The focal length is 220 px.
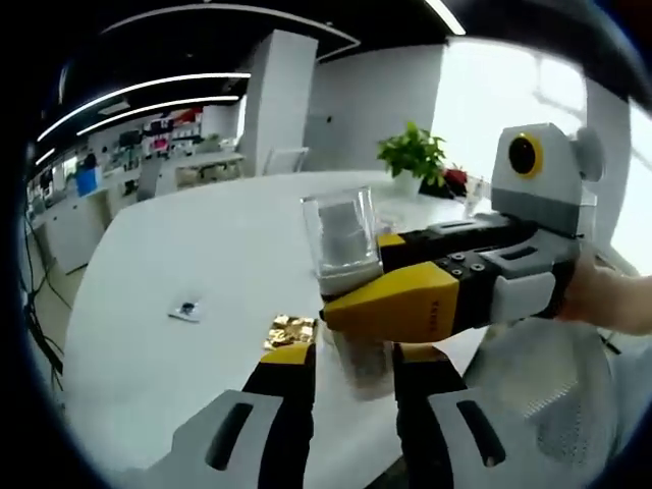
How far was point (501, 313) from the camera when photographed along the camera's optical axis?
65 millimetres

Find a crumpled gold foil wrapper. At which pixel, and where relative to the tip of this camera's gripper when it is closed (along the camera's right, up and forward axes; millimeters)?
(290, 332), offset (-71, -56, 138)

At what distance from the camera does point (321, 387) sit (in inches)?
7.94

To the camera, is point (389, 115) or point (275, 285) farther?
point (389, 115)

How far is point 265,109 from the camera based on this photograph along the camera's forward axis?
6.634 ft

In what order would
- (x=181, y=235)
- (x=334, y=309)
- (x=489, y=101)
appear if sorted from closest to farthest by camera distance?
(x=334, y=309), (x=181, y=235), (x=489, y=101)

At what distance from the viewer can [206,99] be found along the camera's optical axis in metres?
3.42

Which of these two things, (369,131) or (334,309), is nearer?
(334,309)

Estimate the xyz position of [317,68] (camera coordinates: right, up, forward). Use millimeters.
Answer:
(-475, 2889, 2492)

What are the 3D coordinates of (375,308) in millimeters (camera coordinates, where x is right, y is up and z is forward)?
(10, -19, 71)

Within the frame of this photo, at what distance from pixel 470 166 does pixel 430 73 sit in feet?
3.89

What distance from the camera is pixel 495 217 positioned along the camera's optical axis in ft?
0.40

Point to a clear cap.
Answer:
(344,239)

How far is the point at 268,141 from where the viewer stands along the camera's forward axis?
7.494 ft

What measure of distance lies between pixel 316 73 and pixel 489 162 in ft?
9.31

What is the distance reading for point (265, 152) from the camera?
7.682ft

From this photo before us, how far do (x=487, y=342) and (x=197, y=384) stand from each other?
39.8 centimetres

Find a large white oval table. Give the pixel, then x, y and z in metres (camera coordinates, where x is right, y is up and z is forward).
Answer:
[203, 255], at (-0.299, -0.008, 0.377)

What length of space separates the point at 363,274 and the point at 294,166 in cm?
146.8

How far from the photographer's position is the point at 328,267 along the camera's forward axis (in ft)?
0.26
